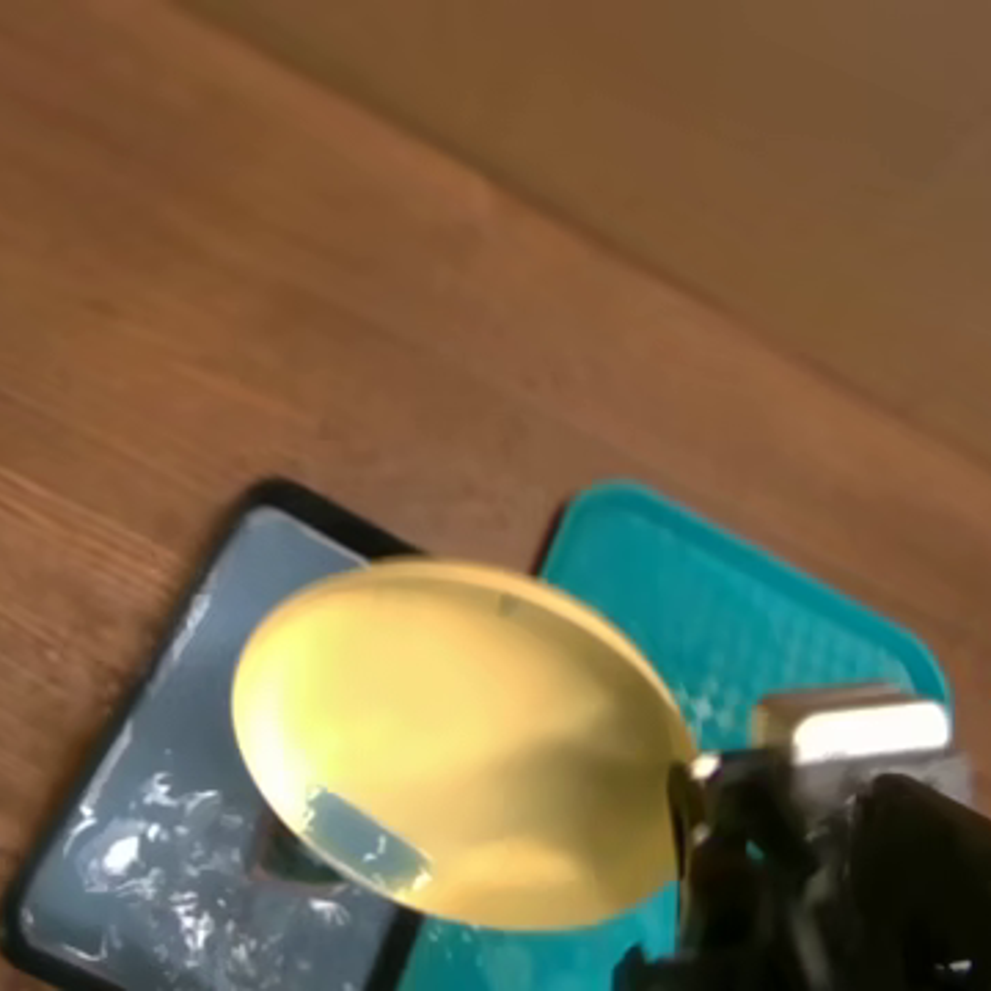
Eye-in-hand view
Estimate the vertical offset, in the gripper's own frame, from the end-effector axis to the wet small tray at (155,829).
The gripper should go 28.0 cm down.
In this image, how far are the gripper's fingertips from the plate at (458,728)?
About 27.2 cm.
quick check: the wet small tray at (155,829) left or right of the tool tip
Left, no doubt.
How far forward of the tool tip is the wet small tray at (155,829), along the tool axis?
26.3 cm in the pointing direction.
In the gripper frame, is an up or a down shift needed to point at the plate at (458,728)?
It's down in the gripper's frame.
